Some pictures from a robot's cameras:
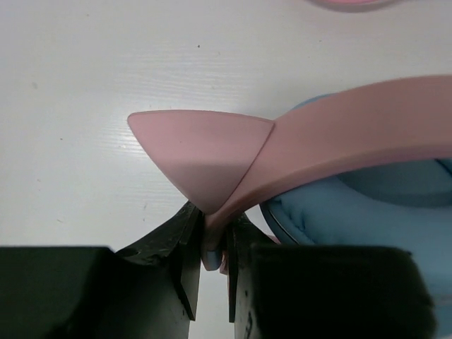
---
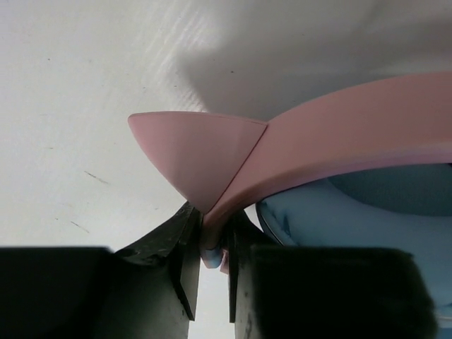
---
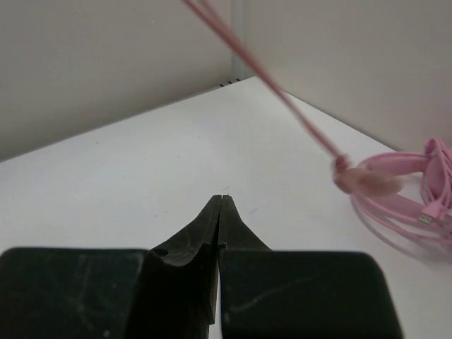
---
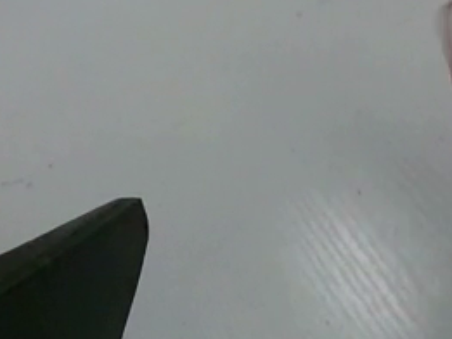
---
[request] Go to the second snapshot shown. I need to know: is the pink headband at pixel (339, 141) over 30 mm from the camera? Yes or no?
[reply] yes
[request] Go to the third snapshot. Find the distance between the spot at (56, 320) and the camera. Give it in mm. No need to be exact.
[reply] 29
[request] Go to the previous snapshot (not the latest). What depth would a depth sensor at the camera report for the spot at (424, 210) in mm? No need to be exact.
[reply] 336
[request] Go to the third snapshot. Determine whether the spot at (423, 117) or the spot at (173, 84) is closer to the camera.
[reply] spot at (423, 117)
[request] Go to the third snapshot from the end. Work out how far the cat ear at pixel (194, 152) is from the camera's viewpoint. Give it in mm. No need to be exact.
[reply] 103
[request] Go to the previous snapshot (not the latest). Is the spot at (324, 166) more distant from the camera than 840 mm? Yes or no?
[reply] no
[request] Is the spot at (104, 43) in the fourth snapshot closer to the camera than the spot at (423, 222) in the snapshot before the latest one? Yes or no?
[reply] no
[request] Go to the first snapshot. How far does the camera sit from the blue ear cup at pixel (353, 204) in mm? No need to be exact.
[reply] 93
